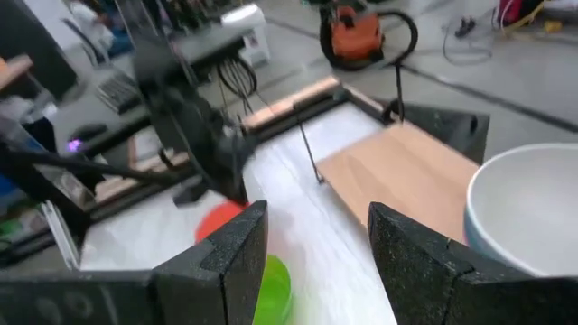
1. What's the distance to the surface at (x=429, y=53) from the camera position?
2670 mm.
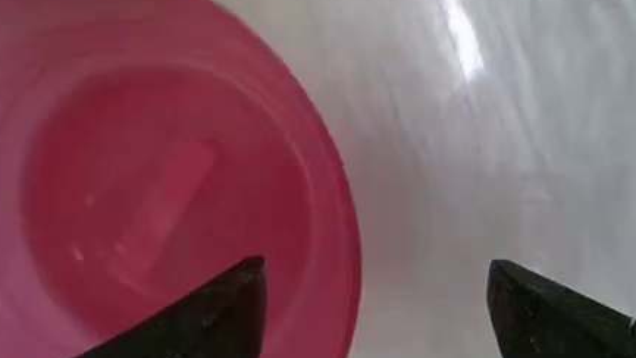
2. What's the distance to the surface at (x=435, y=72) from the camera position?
136 mm.
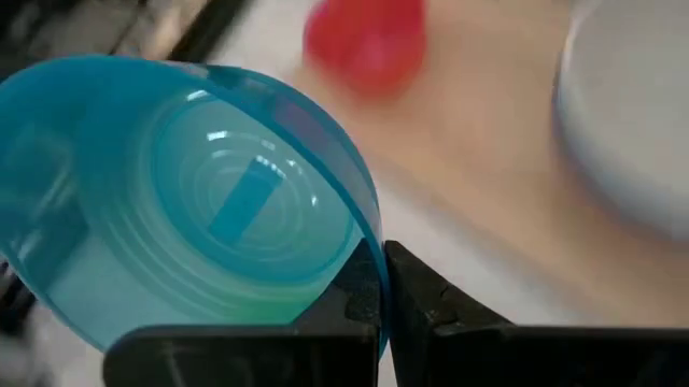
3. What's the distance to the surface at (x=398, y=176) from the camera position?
366 mm.
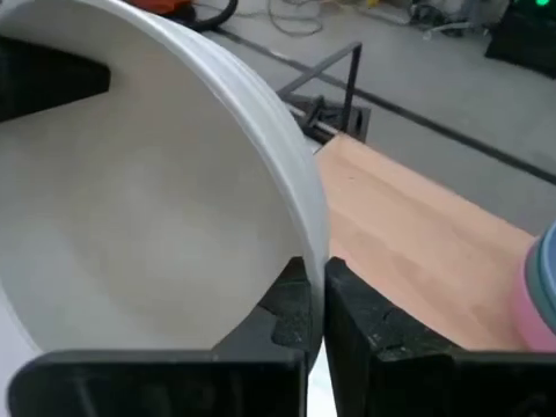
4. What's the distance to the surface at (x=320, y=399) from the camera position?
372 mm.
